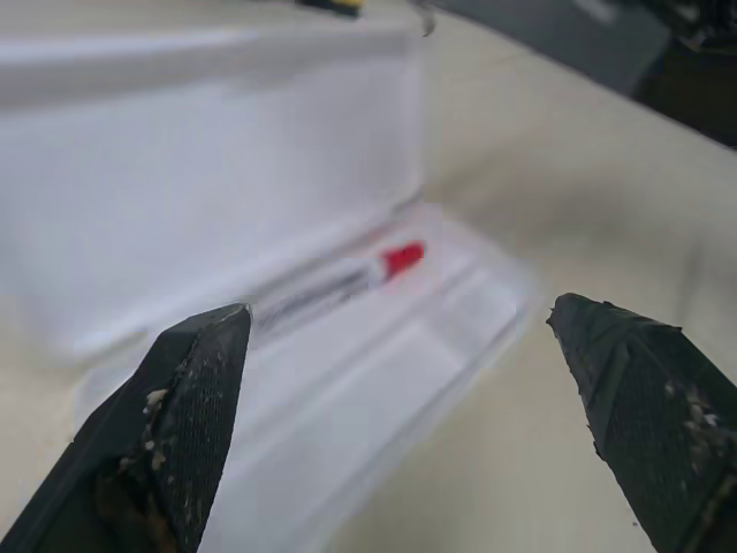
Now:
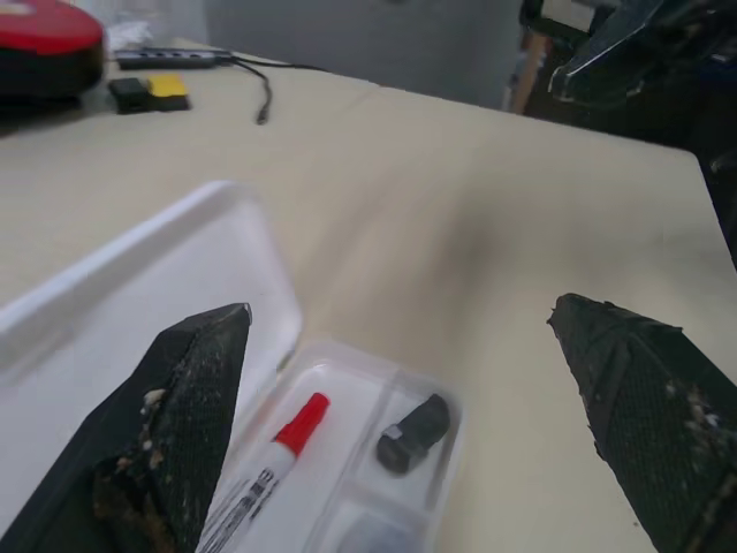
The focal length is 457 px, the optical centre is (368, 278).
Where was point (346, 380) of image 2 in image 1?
[443, 244]
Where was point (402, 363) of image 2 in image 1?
[494, 251]
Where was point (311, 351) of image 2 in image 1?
[420, 214]
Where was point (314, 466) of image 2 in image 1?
[402, 287]
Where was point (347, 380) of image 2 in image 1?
[444, 245]
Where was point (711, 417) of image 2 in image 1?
on the gripper
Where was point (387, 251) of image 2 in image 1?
[504, 174]
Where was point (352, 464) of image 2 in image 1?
[432, 298]
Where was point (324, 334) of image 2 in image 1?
[433, 208]
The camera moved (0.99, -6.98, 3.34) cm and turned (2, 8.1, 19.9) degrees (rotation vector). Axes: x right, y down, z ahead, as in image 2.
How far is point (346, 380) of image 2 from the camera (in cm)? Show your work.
Match in image 1: (443, 244)
Lens distortion: small
Corrected for the turn = (443, 244) rotated by (-2, -8.1, -19.9) degrees = (366, 248)
Parallax in y = 248 - 380 = -132 px
Pixels from centre = 248 - 278 = -30 px
Depth = (focal length * move down - pixels from centre * move ahead) / parallax = (457 * (-6.98) - (-30) * 3.34) / (-132) = (-3189.86 - (-100.2)) / (-132) = -3089.66 / (-132) = 23.4 cm
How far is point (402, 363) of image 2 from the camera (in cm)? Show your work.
Match in image 1: (494, 251)
Lens distortion: small
Corrected for the turn = (494, 251) rotated by (-2, -8.1, -19.9) degrees = (414, 238)
Parallax in y = 238 - 363 = -125 px
Pixels from centre = 238 - 278 = -40 px
Depth = (focal length * move down - pixels from centre * move ahead) / parallax = (457 * (-6.98) - (-40) * 3.34) / (-125) = (-3189.86 - (-133.6)) / (-125) = -3056.26 / (-125) = 24.5 cm
